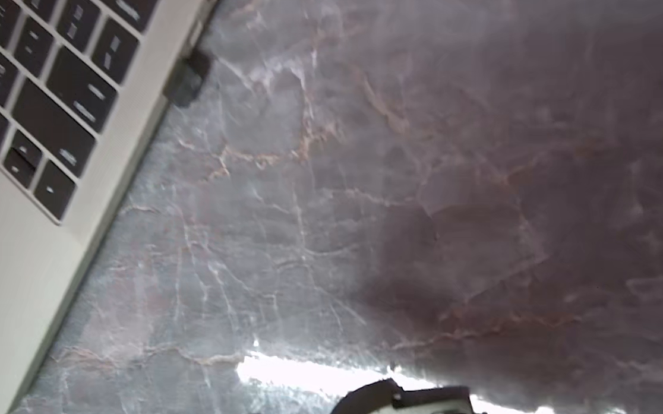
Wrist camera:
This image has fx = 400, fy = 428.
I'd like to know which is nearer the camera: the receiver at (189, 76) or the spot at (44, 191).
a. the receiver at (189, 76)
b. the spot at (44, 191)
a
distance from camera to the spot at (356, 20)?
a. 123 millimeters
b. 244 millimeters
a
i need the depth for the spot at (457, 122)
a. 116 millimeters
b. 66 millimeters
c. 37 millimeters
a
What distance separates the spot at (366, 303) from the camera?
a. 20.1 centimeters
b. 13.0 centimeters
b
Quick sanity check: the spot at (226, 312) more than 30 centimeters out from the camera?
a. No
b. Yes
a
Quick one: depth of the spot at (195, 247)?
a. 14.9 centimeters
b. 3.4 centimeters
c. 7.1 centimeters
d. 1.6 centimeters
a
